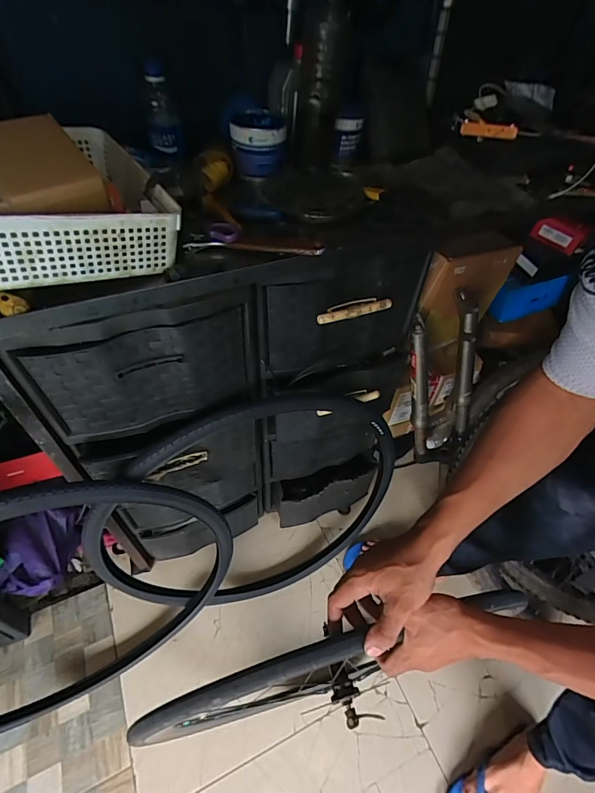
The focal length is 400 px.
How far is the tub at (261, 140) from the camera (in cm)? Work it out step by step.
Opposite edges: (258, 109), (258, 179)
True size ≈ 13.6 cm
Apparent size = 179 - 109 = 70 px
Distance = focal length · true size / apparent size = 400 · 13.6 / 70 = 77.7 cm
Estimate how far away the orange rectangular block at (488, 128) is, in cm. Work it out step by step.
Opposite edges: (459, 127), (518, 132)
True size ≈ 12.2 cm
Apparent size = √((518 - 459)² + (132 - 127)²) = 59 px
Distance = focal length · true size / apparent size = 400 · 12.2 / 59 = 82.7 cm
